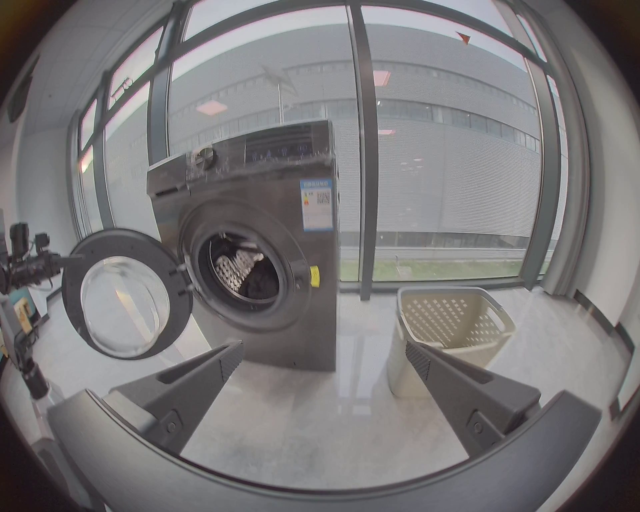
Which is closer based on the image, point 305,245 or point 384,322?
point 305,245

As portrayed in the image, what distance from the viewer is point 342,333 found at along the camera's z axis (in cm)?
83.0

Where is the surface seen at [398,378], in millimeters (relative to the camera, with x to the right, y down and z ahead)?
(255, 402, 464)

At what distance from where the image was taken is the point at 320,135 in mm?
301

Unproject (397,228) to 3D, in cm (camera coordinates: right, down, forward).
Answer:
(44.9, -16.3, 96.4)

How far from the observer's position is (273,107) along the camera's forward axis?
79.1 centimetres

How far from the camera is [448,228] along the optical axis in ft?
2.986

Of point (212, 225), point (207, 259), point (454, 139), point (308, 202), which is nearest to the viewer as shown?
point (308, 202)

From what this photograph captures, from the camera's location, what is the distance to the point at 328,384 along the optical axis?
577mm

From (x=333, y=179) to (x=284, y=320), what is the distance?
423mm

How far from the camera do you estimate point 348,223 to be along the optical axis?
3.307 feet

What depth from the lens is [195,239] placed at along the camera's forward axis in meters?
0.445

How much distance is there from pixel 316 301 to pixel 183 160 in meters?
0.529

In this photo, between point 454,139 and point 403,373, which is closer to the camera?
point 403,373

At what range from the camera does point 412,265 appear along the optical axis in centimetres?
106.4

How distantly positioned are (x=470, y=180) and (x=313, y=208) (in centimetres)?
104.2

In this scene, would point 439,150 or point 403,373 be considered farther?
point 439,150

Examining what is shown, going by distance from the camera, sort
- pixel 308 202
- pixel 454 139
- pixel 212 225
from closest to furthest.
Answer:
1. pixel 308 202
2. pixel 212 225
3. pixel 454 139

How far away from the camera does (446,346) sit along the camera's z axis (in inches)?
24.19

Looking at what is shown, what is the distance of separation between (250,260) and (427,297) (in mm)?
751

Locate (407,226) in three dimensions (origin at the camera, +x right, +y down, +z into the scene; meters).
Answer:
(0.512, -0.171, 0.950)

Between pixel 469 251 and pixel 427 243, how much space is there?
0.348 metres

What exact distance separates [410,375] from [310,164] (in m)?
0.625
